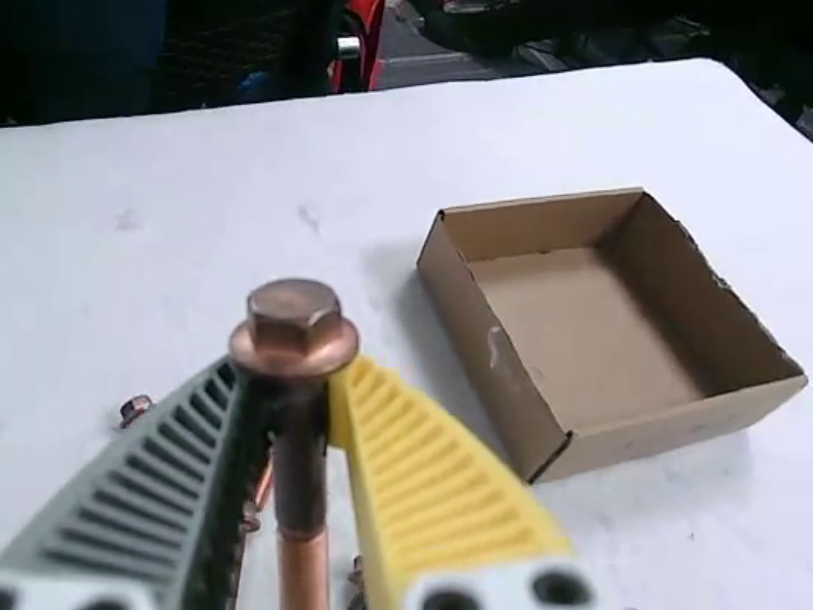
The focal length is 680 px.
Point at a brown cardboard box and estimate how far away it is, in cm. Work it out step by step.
Pixel: (605, 344)
Opposite edges: (552, 198), (671, 448)
Apparent size = √((671 - 552)² + (448 - 198)²) = 277 px
Actual size ≈ 15.3 cm
Distance = focal length × actual size / apparent size = 680 × 15.3 / 277 = 37.6 cm
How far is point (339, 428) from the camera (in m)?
0.113
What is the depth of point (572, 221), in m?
0.439
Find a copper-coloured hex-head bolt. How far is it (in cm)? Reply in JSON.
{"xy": [294, 335], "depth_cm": 11.2}
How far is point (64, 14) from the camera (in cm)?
45.0
